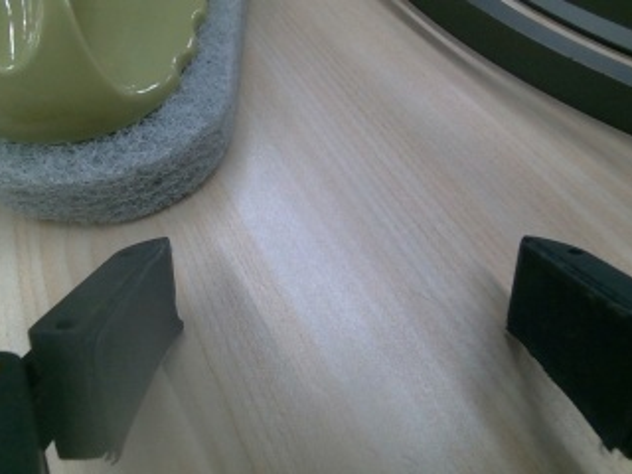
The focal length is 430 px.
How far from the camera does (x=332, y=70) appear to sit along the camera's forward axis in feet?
0.475

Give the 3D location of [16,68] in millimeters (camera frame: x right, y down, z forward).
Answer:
(-62, -35, 87)

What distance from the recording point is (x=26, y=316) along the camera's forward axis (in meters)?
0.102

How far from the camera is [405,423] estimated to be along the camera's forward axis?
0.302 ft

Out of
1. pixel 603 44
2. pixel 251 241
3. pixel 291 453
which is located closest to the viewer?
pixel 291 453

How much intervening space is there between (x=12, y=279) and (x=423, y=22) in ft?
0.510

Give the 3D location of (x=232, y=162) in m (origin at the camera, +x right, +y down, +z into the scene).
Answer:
(-0.025, -0.022, 0.126)

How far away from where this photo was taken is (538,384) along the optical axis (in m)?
0.097

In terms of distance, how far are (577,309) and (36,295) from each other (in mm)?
118

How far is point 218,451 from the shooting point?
0.292ft

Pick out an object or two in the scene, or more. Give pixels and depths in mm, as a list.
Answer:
- scrubber (72, 68): 90 mm

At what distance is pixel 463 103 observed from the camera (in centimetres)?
13.8

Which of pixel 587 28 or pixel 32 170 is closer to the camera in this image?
pixel 32 170

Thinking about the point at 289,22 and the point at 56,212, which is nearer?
the point at 56,212

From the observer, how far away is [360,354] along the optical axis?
99 mm

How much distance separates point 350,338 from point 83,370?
5.9 cm

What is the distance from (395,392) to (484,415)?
1.9 cm

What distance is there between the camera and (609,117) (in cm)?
13.2
